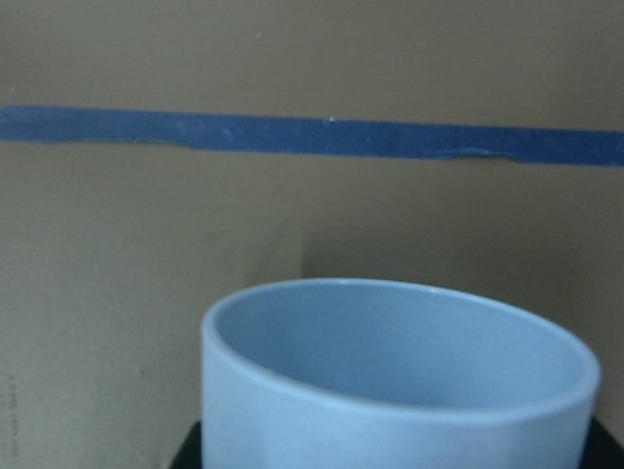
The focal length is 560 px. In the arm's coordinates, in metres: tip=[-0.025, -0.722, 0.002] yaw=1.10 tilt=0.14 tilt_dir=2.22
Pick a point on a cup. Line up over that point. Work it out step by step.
Cup: pixel (350, 425)
Where the gripper would land: (390, 430)
Offset right in the picture ≈ -0.014 m
Offset up in the picture ≈ 0.024 m
Picture right, in the arm's axes = (cos(yaw), sin(yaw)) = (cos(1.10), sin(1.10)) = (0.454, 0.891)
Picture up, in the arm's axes = (-sin(yaw), cos(yaw)) = (-0.891, 0.454)
Move = offset right × picture right + offset up × picture up = -0.014 × (0.454, 0.891) + 0.024 × (-0.891, 0.454) = (-0.028, -0.002) m
Goal = tip + move = (-0.025, -0.722) + (-0.028, -0.002) = (-0.053, -0.724) m
Distance to move = √((-0.028)² + (-0.002)²) = 0.028 m
Already lined up (within 0.02 m)? 0.028 ≥ 0.02, so no
